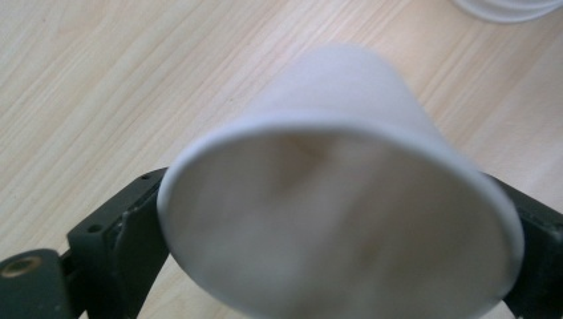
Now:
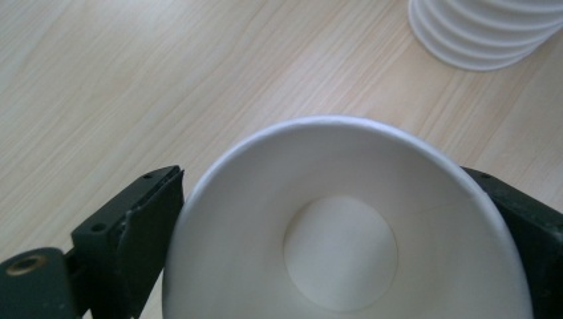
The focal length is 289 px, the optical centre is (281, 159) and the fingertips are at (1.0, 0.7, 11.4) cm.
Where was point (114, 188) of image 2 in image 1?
[94, 137]
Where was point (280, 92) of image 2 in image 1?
[273, 37]
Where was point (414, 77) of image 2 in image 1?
[426, 27]
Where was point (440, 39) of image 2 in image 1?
out of view
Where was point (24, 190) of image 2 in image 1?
out of view
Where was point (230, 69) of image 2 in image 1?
[216, 5]
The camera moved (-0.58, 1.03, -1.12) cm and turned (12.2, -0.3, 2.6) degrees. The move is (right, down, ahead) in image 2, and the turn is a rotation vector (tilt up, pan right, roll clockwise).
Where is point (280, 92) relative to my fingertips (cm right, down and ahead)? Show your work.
Match in image 1: (273, 37)
Lens distortion: small
Corrected for the turn = (273, 37) rotated by (-12.2, 0.3, -2.6) degrees = (271, 105)
Parallax in y = 105 - 92 = 13 px
Pixels from centre = 105 - 159 = -54 px
Depth = (focal length * move down - pixels from centre * move ahead) / parallax = (289 * 1.03 - (-54) * (-1.12)) / 13 = (297.67 - 60.48) / 13 = 237.19 / 13 = 18.2 cm
Right of the camera = (x - centre x) * depth / focal length = (280 - 281) * 18.2 / 289 = -0.1 cm
Down from the camera = (y - centre y) * depth / focal length = (92 - 159) * 18.2 / 289 = -4.2 cm
From the fingertips = (right, down, depth) - fingertips = (-0.1, -4.2, 18.2) - (1.0, 0.7, 11.4) = (-1.1, -4.9, 6.8) cm
If I closed now, would that point be between the fingertips? no
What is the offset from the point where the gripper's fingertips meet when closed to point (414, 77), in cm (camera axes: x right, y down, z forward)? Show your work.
Match in image 1: (426, 27)
Lens distortion: small, but the point shifts too little to triangulate reliably
Estimated depth ~ 18.8 cm
Right of the camera = (x - centre x) * depth / focal length = (414 - 281) * 18.8 / 289 = 8.7 cm
Down from the camera = (y - centre y) * depth / focal length = (77 - 159) * 18.8 / 289 = -5.3 cm
From the fingertips = (right, down, depth) - fingertips = (8.7, -5.3, 18.8) - (1.0, 0.7, 11.4) = (7.7, -6.0, 7.4) cm
If I closed now, would that point be between the fingertips? no
